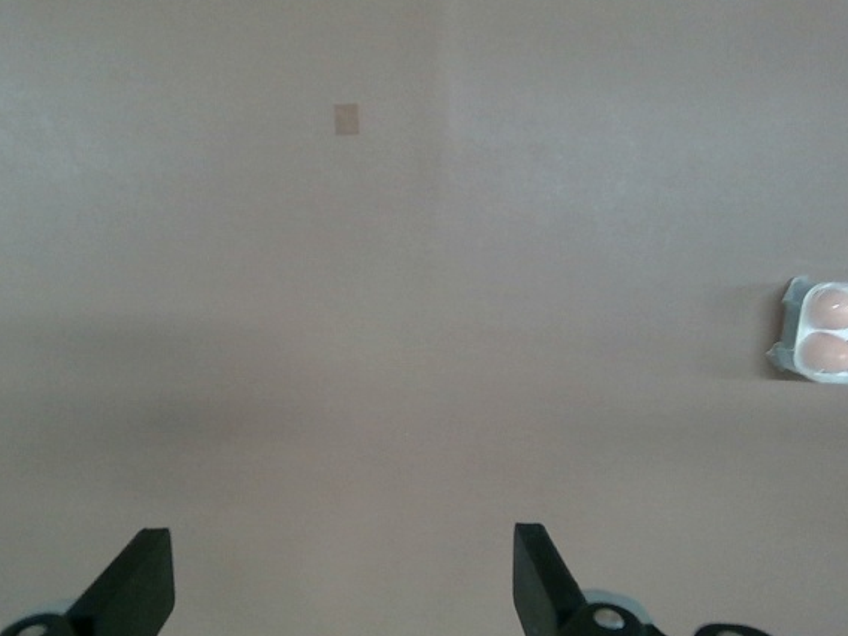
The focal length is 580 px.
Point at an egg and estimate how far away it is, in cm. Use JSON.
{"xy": [827, 353], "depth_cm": 57.3}
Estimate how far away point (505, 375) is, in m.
0.619
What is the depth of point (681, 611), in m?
0.668
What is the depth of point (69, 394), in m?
0.608
